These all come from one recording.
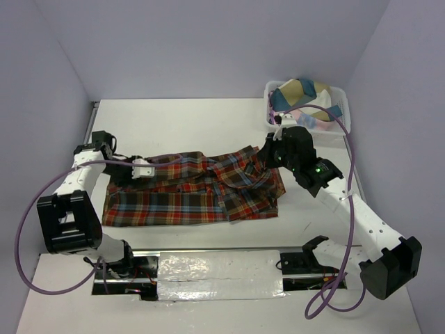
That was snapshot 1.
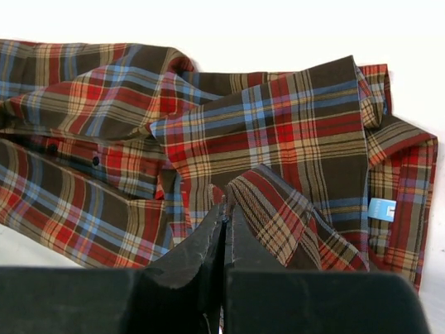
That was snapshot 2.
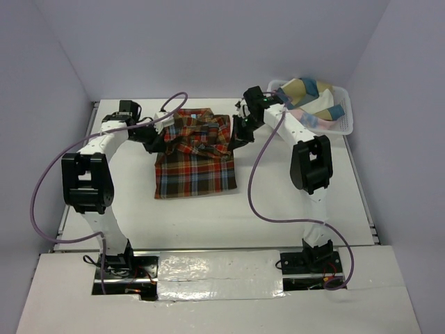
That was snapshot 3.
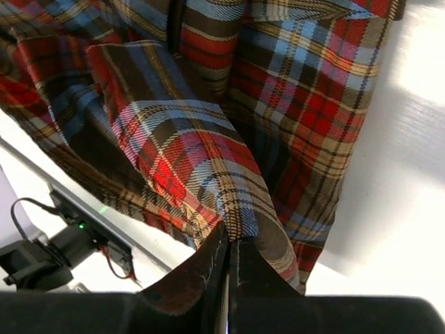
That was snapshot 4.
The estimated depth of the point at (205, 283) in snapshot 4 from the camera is 8.3 centimeters.
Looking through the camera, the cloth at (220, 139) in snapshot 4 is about 17.2 centimeters away.
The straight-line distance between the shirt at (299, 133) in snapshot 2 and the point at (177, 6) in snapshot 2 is 26.3 centimeters.
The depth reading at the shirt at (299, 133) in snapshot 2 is 32.0 centimeters.
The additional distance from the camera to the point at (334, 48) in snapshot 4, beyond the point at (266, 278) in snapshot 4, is 8.4 centimeters.
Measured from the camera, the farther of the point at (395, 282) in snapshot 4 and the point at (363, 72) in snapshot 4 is the point at (395, 282) in snapshot 4.
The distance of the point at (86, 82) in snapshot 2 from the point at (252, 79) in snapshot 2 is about 21.5 centimeters.
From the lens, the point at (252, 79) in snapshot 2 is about 37.1 centimeters away.
